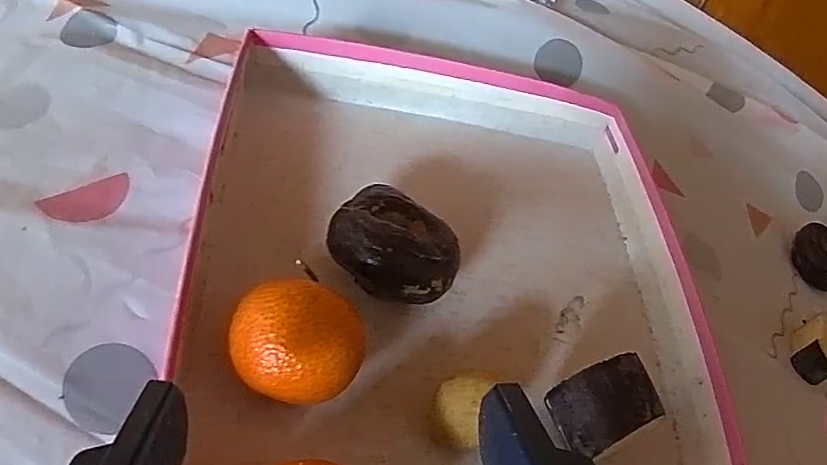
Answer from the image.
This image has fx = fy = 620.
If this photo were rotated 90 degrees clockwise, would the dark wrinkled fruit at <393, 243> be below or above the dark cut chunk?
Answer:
Above.
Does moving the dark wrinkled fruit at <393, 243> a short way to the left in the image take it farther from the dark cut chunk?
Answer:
Yes.
